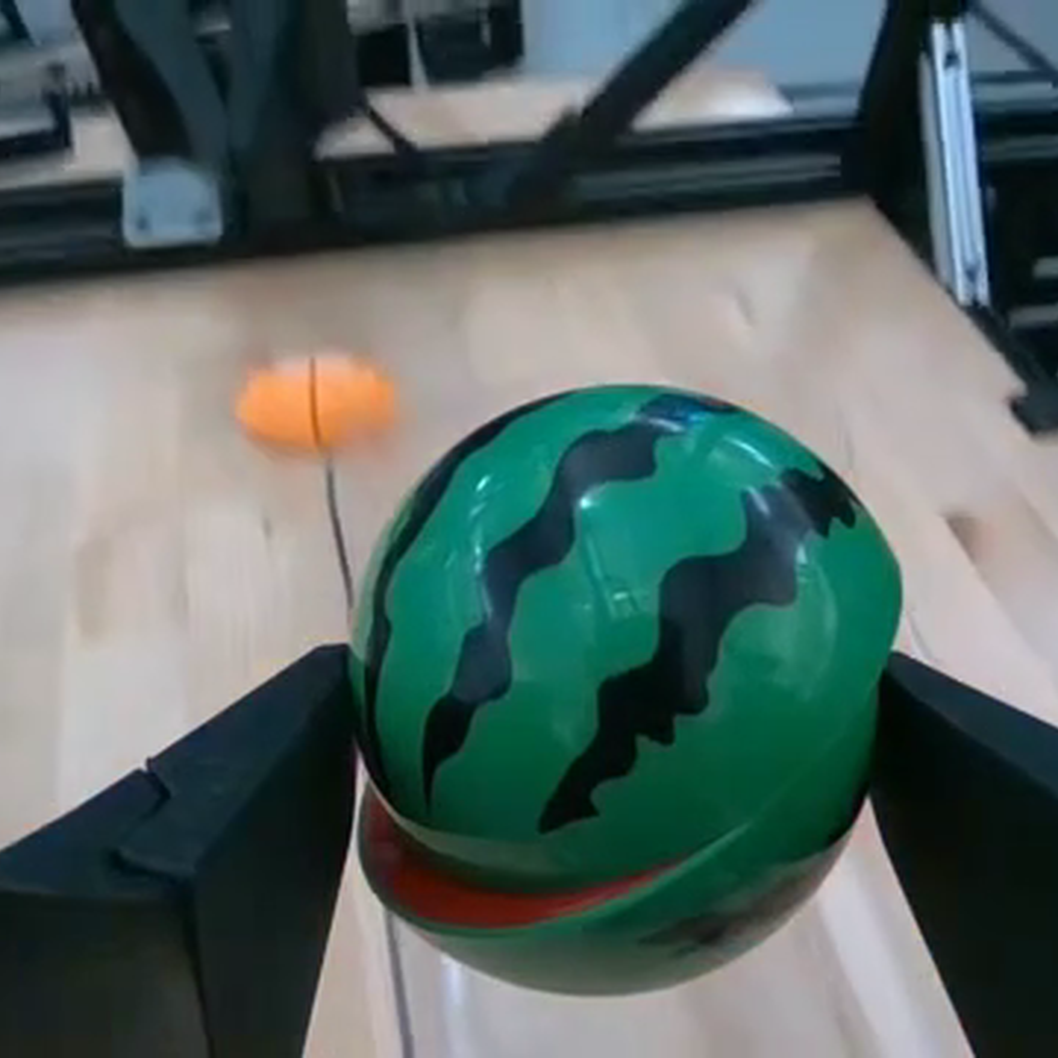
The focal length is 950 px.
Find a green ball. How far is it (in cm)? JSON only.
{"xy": [630, 601], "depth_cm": 8.4}
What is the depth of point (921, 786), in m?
0.091
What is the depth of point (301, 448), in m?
0.437
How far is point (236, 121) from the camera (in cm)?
26.1
